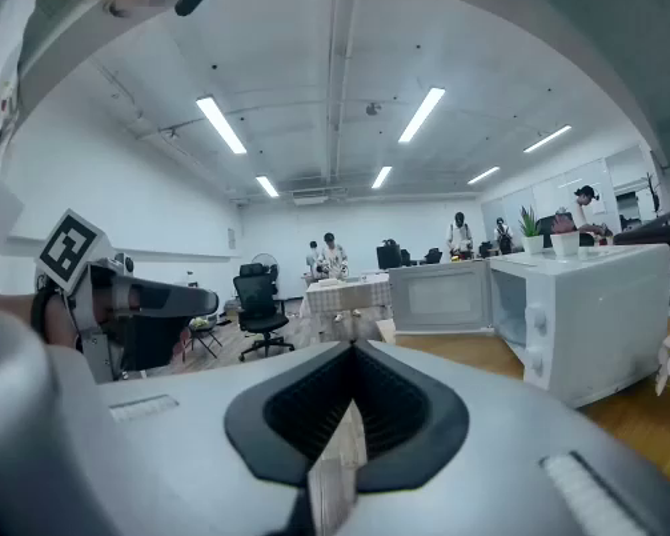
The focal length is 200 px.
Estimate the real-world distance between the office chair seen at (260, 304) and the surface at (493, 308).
approximately 266 centimeters
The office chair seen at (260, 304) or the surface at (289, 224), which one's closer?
the office chair seen at (260, 304)
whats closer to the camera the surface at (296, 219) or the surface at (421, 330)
the surface at (421, 330)
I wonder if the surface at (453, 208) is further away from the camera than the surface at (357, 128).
yep
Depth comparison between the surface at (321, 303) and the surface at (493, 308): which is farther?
the surface at (321, 303)
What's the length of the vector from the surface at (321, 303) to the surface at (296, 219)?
approximately 389 centimeters
